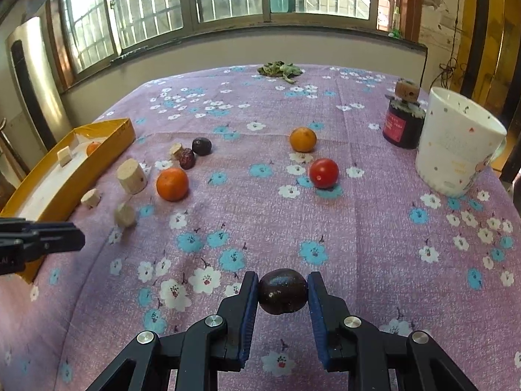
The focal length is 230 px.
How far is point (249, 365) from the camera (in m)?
0.126
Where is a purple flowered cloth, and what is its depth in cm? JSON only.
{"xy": [412, 257], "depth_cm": 17.0}
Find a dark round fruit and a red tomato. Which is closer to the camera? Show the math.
Dark round fruit: at (282, 290), depth ~ 10.4 cm
Red tomato: at (323, 171), depth ~ 20.8 cm
Compare the depths: 10.4 < 20.8
Answer: dark round fruit
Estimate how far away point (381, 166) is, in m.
0.246
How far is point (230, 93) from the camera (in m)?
0.412
